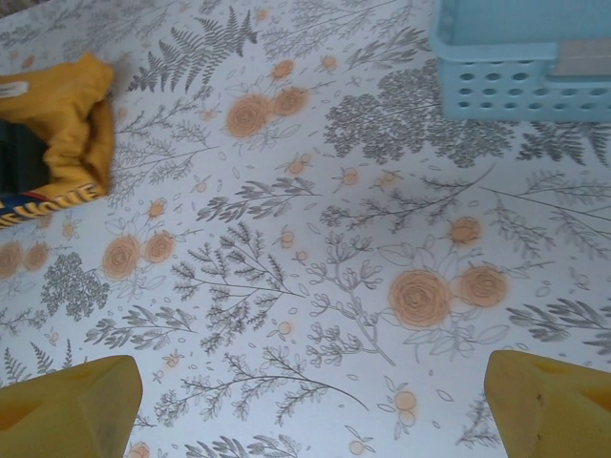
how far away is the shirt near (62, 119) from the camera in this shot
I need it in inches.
13.8
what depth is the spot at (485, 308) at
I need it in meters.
0.236
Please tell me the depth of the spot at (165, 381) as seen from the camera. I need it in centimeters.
28.6
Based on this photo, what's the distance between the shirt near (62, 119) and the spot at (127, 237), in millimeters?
130
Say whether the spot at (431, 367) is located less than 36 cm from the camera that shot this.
Yes
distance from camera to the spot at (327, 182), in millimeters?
297
